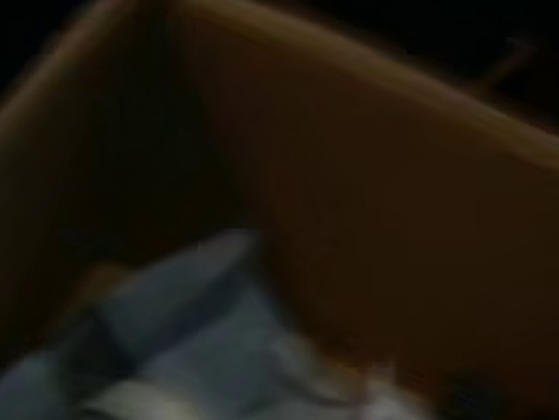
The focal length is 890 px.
What's the range from the camera to the spot at pixel <233, 410>? [inches] Roughly is fine. Leave out the unit.
=> 17
From the spot at pixel <255, 70>, how far is the spot at pixel <233, 410>? [inches] Roughly is fine. Leave out the unit.
=> 6
I'd like the distance from the camera to the spot at pixel <418, 397>. [inches] Roughly is fine. Leave out the unit.
=> 19
How far away from the viewer does the spot at pixel <296, 360> sit? [inches] Roughly is fine. Leave out the unit.
=> 18
please estimate depth for the spot at pixel <477, 375>
[inches] Roughly is fine. Leave out the unit.
=> 19
Estimate the camera's range to the spot at pixel <105, 286>. [inches] Roughly is fine. Leave out the unit.
=> 18
Looking at this photo, what's the depth of the spot at pixel <255, 70>? [inches] Roughly is fine. Leave out the unit.
=> 17
